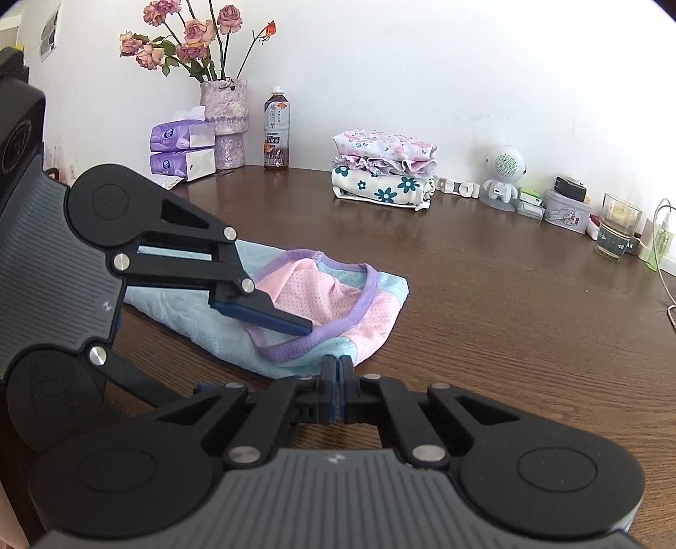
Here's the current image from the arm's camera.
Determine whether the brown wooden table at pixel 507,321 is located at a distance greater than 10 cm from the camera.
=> yes
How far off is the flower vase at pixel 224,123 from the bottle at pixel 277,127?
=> approx. 13.8 cm
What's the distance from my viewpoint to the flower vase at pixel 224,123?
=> approx. 66.9 cm
